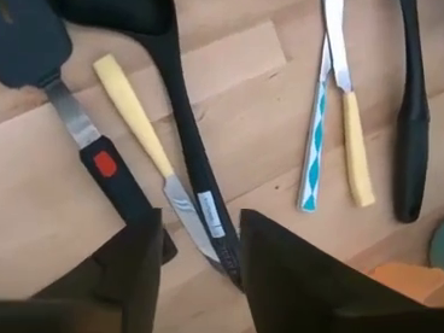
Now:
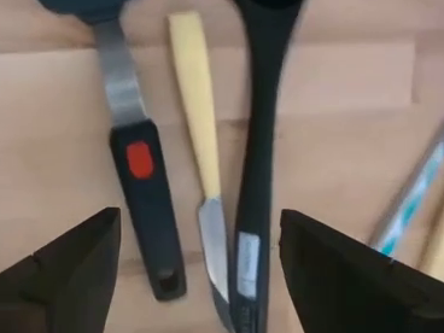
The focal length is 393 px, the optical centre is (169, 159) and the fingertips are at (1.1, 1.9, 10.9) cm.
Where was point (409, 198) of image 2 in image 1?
[315, 128]
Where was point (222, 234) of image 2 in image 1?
[188, 202]
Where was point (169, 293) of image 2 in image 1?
[167, 256]
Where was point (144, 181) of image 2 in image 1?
[114, 178]
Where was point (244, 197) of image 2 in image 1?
[190, 167]
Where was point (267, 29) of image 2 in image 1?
[162, 48]
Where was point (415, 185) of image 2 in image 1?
[316, 117]
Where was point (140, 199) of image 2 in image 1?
[116, 192]
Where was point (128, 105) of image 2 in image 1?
[85, 132]
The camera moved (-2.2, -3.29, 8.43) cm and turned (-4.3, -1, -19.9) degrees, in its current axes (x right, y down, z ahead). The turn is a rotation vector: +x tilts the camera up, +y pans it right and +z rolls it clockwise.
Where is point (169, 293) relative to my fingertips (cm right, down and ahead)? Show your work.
Same point in image 1: (167, 256)
Lens distortion: small
With the camera's turn undone = (167, 256) rotated by (4.3, 1, 19.9) degrees = (146, 221)
Parallax in y = 221 - 293 = -72 px
Pixels from centre = 221 - 159 = 62 px
Depth = (focal length * move down - pixels from centre * move ahead) / parallax = (393 * (-3.29) - 62 * 8.43) / (-72) = (-1292.97 - 522.66) / (-72) = -1815.63 / (-72) = 25.2 cm
Right of the camera = (x - centre x) * depth / focal length = (169 - 169) * 25.2 / 393 = 0.0 cm
Down from the camera = (y - centre y) * depth / focal length = (293 - 159) * 25.2 / 393 = 8.6 cm
From the fingertips = (right, down, depth) - fingertips = (0.0, 8.6, 25.2) - (1.1, 1.9, 10.9) = (-1.1, 6.7, 14.3) cm
Is that point where the fingertips would close? no
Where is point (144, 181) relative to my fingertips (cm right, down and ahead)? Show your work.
Same point in image 1: (114, 178)
Lens distortion: small
With the camera's turn undone = (114, 178) rotated by (4.3, 1, 19.9) degrees = (123, 130)
Parallax in y = 130 - 181 = -51 px
Pixels from centre = 130 - 159 = -29 px
Depth = (focal length * move down - pixels from centre * move ahead) / parallax = (393 * (-3.29) - (-29) * 8.43) / (-51) = (-1292.97 - (-244.47)) / (-51) = -1048.5 / (-51) = 20.6 cm
Right of the camera = (x - centre x) * depth / focal length = (144 - 169) * 20.6 / 393 = -1.3 cm
Down from the camera = (y - centre y) * depth / focal length = (181 - 159) * 20.6 / 393 = 1.2 cm
From the fingertips = (right, down, depth) - fingertips = (-1.3, 1.2, 20.6) - (1.1, 1.9, 10.9) = (-2.4, -0.7, 9.7) cm
Is that point where the fingertips would close? no
